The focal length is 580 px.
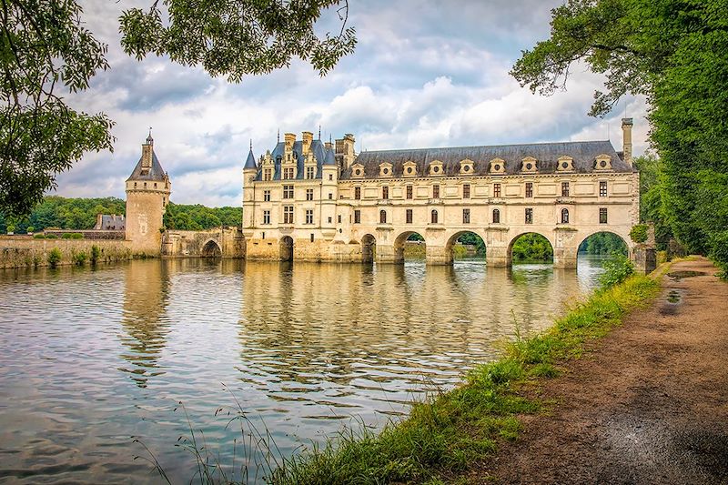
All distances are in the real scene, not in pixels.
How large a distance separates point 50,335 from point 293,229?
4340 cm

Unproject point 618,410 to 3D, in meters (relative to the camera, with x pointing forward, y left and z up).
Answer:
(6.68, -2.92, -1.93)

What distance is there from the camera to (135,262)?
182 feet

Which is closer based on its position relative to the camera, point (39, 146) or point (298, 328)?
point (39, 146)

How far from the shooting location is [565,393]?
746 cm

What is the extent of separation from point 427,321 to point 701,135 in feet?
29.1

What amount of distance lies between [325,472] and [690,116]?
11.1 metres

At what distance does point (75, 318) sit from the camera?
1734cm

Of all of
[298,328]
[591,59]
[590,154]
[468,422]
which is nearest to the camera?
[468,422]

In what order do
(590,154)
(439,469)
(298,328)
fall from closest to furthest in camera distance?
(439,469)
(298,328)
(590,154)

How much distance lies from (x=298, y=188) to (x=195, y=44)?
4887 centimetres

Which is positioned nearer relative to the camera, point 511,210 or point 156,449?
point 156,449

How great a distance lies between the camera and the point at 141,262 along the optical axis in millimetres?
55812

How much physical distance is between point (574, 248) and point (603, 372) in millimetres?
40741

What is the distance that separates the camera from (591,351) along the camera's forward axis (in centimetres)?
1006

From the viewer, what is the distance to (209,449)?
282 inches

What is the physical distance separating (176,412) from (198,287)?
21179 millimetres

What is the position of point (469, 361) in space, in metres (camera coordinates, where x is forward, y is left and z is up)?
(11.72, -2.12, -2.40)

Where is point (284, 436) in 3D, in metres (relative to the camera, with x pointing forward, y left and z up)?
(7.60, 1.04, -2.54)

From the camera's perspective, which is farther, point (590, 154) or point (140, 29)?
point (590, 154)

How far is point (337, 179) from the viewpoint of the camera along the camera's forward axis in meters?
56.1

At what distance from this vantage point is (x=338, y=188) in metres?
56.3

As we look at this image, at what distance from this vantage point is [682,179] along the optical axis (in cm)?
2508
